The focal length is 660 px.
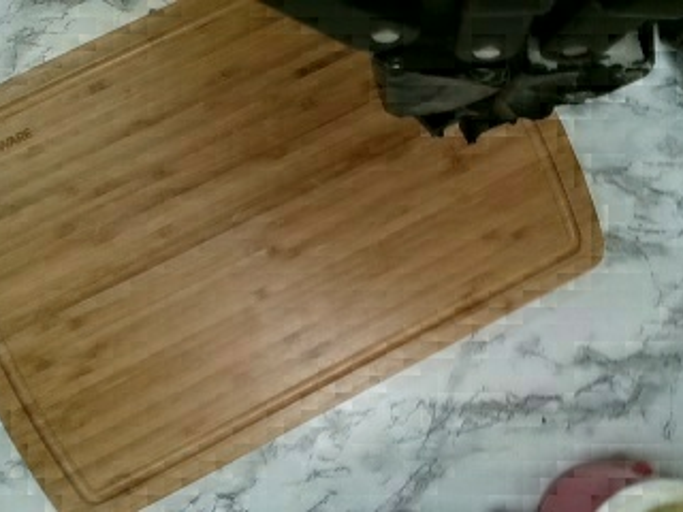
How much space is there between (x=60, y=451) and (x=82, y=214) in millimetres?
155

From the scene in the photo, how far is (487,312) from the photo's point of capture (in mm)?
447

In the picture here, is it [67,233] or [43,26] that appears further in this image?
[43,26]

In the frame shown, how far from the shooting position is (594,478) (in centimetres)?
42.8

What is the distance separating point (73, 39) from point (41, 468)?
0.296m

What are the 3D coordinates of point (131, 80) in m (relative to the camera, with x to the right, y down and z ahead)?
(-0.145, -0.122, 0.453)

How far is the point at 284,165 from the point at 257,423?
0.174 metres

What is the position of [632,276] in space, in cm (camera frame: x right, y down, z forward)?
(20.8, 1.4, 47.3)

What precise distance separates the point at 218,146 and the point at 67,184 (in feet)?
0.343

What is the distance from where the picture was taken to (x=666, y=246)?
47.7cm

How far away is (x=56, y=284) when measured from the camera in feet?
1.431

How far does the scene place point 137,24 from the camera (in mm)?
461

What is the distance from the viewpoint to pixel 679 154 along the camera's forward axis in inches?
19.07

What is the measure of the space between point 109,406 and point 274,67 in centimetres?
25.4

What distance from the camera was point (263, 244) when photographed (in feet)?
1.454

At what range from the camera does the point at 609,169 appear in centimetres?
48.0

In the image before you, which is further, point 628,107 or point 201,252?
point 628,107

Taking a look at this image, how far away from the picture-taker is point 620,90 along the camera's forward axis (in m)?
0.487

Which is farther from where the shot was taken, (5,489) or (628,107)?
(628,107)

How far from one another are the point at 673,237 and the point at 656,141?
7.1cm

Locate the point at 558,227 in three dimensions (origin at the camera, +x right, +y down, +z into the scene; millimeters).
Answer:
(149, -20, 455)
